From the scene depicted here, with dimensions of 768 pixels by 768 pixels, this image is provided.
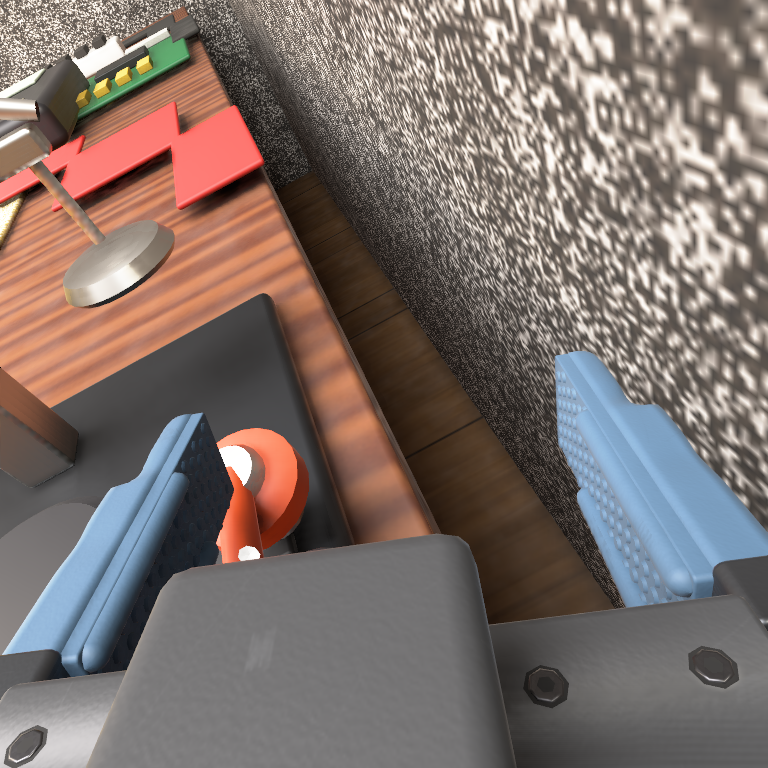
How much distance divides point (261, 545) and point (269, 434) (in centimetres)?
4.5

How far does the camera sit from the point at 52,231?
0.71 meters

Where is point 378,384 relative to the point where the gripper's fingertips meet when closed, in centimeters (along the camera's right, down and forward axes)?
(-1.4, -1.1, 125.3)

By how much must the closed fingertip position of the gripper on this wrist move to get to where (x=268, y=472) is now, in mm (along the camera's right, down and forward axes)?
(-39, 18, 34)

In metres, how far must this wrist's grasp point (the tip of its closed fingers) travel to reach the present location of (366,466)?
0.10

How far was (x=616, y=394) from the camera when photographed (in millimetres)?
126

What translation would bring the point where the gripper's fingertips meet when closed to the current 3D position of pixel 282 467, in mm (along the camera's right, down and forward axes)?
(-35, 17, 35)

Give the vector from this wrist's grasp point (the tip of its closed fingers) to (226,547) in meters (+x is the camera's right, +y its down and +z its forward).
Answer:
(-0.046, 0.036, 0.008)

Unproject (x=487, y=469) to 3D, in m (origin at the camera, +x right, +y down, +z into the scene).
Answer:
(0.206, 0.170, 1.125)

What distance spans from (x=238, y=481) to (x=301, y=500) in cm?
2.3

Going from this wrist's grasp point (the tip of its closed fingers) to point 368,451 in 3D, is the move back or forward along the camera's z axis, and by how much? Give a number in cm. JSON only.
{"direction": "forward", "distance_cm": 10.6}

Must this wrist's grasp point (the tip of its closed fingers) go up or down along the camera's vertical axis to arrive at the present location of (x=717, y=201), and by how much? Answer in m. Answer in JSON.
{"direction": "up", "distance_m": 0.079}

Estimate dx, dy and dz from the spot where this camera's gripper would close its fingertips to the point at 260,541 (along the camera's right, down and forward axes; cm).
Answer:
(-3.8, 3.6, 1.4)

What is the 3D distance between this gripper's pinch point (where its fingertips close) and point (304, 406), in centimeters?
13.2

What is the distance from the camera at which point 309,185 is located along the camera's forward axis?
2.41 m

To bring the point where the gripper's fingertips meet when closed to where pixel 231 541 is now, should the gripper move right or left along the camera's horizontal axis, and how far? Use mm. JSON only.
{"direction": "left", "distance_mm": 45}

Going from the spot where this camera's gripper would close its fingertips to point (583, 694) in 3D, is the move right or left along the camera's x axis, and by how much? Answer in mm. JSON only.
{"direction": "right", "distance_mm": 21}

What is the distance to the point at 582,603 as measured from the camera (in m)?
0.89

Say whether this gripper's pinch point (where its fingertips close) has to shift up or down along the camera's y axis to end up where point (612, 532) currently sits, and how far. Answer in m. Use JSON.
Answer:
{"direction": "down", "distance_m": 0.020}
